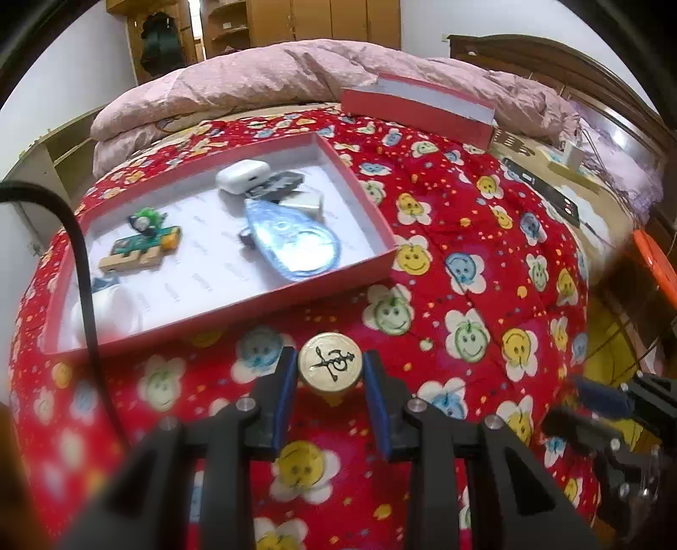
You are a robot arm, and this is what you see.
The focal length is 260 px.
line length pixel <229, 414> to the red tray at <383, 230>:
14 centimetres
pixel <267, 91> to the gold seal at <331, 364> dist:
73 centimetres
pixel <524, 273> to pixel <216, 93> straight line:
77 centimetres
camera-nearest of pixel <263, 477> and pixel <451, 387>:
Pixel <263, 477>
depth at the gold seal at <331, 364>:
11 centimetres
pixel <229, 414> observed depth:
7 centimetres
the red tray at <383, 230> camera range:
16 centimetres
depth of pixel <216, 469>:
5 centimetres
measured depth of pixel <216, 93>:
50 centimetres
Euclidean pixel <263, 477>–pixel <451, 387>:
12 centimetres
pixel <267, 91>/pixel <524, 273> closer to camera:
Pixel <524, 273>
